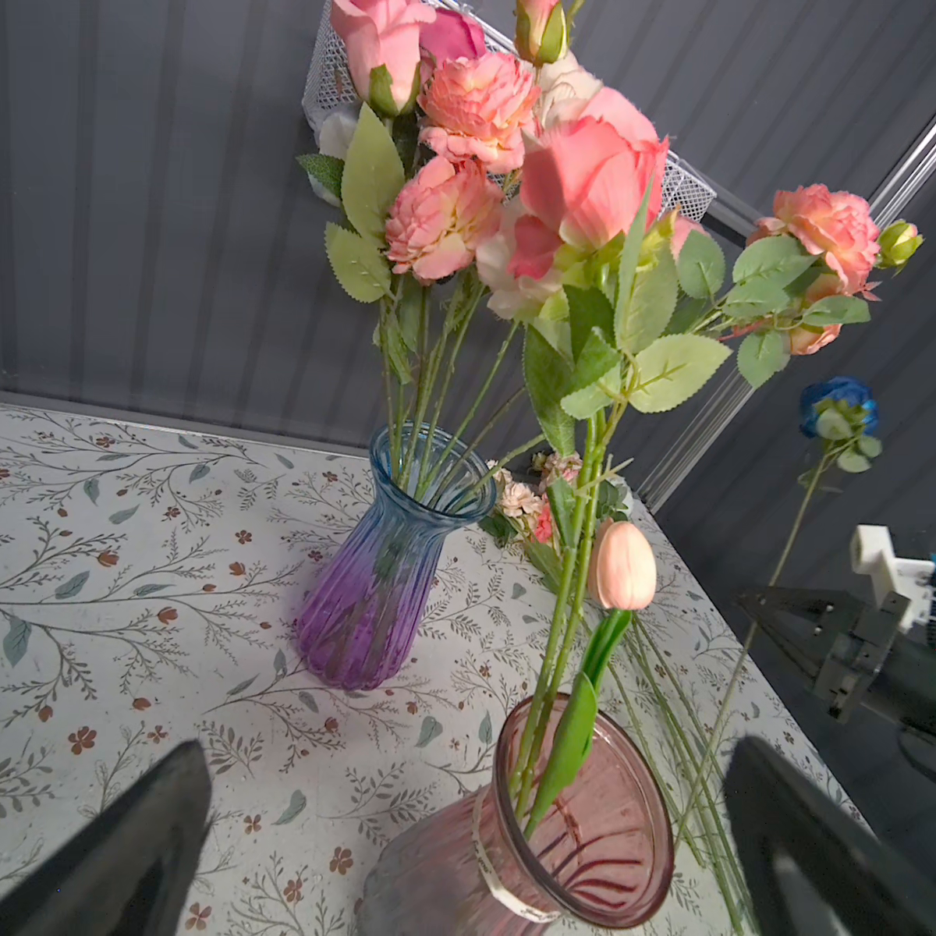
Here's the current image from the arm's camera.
Which would a lidar pulse from the camera bounce back from later: the purple vase @ (366, 606) or the pink vase @ (516, 885)?
The purple vase.
Were the wrist camera rolled upside down about its lens axis, would the pink vase @ (516, 885) show up to the left or right of the purple vase @ (366, 606)?
Left.
From the wrist camera's view, which side of the purple vase @ (366, 606) faces away from the gripper: right or left?
Left.
